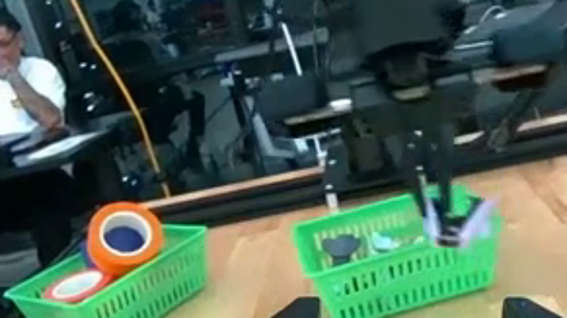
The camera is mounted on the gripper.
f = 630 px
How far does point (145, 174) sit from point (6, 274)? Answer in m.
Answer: 0.80 m
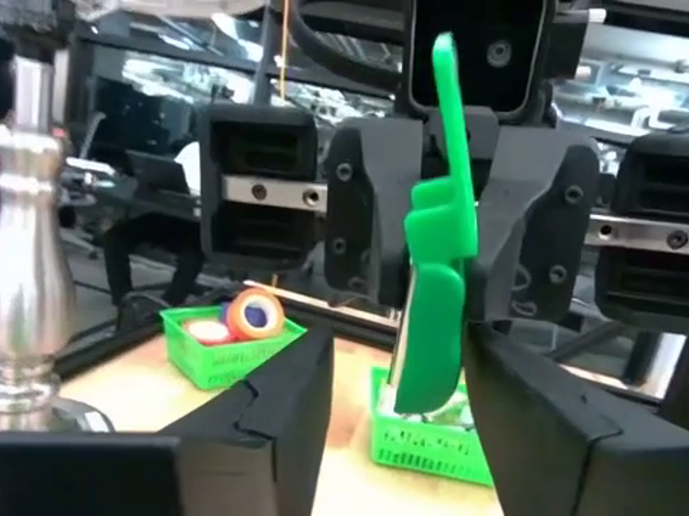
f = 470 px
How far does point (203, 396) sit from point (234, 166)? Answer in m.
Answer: 0.40 m
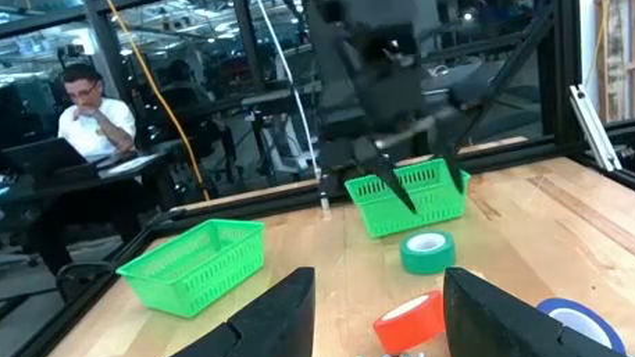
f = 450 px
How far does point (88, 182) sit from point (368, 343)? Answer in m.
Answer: 2.06 m
